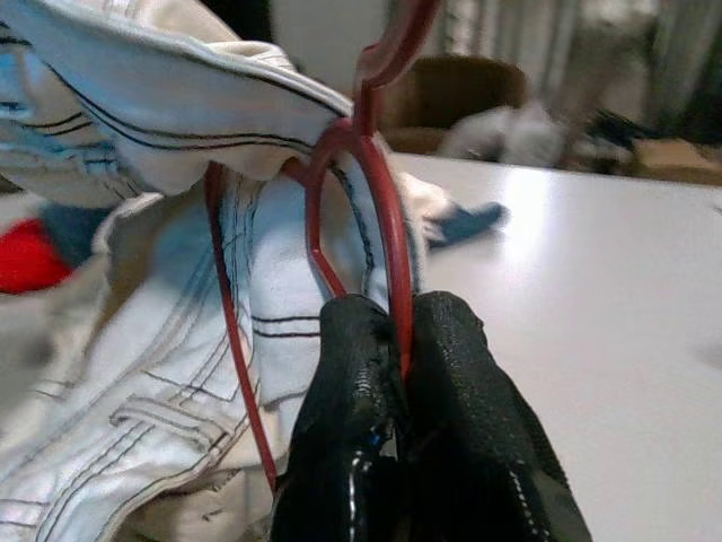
What distance separates the spot at pixel [276, 177] from the camera? Roughly is fine. -> Maybe 16 centimetres.
the depth at the spot at pixel [64, 183]? Roughly is fine. -> The depth is 22 centimetres.
Is the spot at pixel [298, 121] nearer to the camera than the spot at pixel [270, 158], or the other way round? -> The spot at pixel [298, 121] is closer to the camera.
Estimate how far from the lens the spot at pixel [373, 104] is. Roughly is fine. -> Approximately 9 centimetres.
The spot at pixel [51, 328] is how far from the camera? Roughly is fine. -> Roughly 39 centimetres.
From the camera, how far is the spot at pixel [379, 198]? Roughly is fine. -> Around 9 centimetres.
Please estimate how far the spot at pixel [270, 158] lies from the spot at pixel [373, 104]. Roughly is fine. -> 7 centimetres or so.
